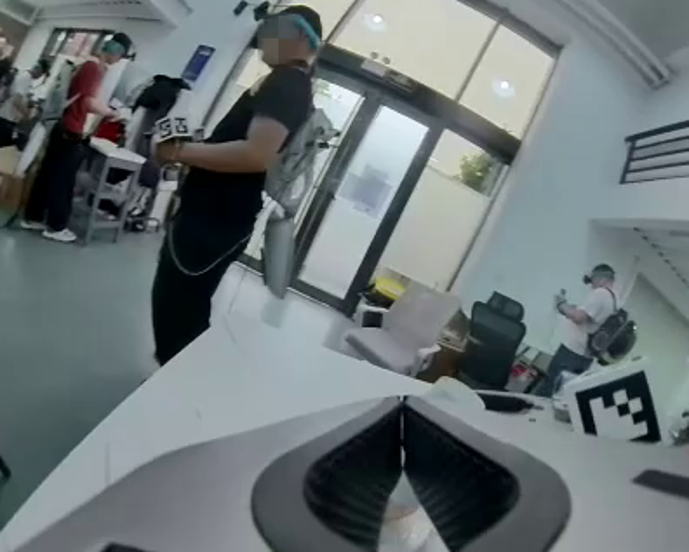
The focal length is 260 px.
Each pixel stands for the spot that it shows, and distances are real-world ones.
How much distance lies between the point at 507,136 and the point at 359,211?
1949 mm

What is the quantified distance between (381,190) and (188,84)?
250.1 centimetres

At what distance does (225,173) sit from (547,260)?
10.070 ft

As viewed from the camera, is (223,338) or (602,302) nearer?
(223,338)

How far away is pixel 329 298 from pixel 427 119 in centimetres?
234.9

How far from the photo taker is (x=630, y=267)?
2.202 metres

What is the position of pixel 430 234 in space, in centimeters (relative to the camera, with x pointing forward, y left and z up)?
(281.0, -95.8, 47.5)

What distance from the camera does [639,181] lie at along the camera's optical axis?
1.697m

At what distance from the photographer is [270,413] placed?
391 millimetres

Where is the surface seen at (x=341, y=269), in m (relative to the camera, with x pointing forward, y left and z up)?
(3.018, 0.033, 0.079)

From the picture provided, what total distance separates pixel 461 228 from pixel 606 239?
191.9 centimetres

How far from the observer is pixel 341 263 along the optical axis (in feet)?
9.869

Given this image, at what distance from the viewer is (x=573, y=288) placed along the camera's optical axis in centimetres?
236.8

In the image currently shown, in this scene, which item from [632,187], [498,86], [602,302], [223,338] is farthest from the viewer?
[498,86]

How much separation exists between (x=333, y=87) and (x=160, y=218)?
8.299 ft

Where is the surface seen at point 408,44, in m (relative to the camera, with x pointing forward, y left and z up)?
(2.429, -0.623, 2.761)

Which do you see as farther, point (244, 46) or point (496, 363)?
point (244, 46)

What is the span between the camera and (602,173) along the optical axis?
2.075 metres

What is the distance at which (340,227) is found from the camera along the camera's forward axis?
2.930m

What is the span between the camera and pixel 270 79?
74.2cm

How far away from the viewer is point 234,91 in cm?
278.6

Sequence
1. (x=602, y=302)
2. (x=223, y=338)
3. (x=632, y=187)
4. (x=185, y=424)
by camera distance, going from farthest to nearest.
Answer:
(x=632, y=187) → (x=602, y=302) → (x=223, y=338) → (x=185, y=424)

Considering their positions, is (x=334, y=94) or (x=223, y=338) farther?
(x=334, y=94)
